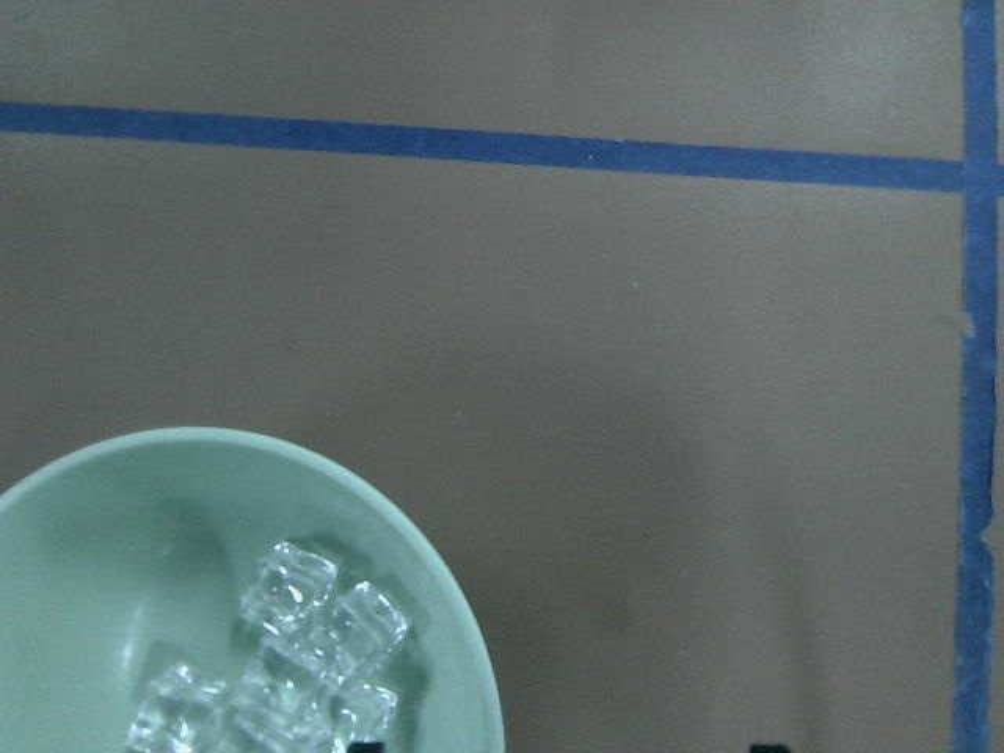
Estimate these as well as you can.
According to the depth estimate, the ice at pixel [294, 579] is 19.7 cm from the camera.
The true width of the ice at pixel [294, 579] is 1.9 cm.
